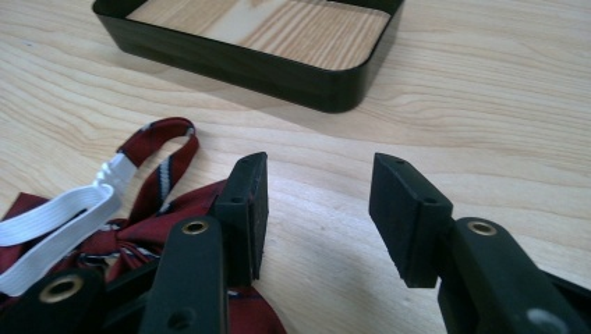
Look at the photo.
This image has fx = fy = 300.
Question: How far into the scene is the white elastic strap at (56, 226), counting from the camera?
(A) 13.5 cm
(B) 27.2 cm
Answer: A

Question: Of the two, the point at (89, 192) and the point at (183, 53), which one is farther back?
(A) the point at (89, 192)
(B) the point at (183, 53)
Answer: B

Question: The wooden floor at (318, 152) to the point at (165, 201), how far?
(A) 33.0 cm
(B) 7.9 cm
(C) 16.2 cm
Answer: B

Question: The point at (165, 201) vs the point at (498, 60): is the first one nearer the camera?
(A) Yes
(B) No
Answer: A

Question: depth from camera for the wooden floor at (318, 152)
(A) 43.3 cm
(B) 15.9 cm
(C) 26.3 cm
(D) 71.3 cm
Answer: B

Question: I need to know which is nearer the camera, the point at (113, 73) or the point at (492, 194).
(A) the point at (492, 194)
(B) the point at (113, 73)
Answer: A

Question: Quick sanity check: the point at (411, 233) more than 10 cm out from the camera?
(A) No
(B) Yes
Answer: A

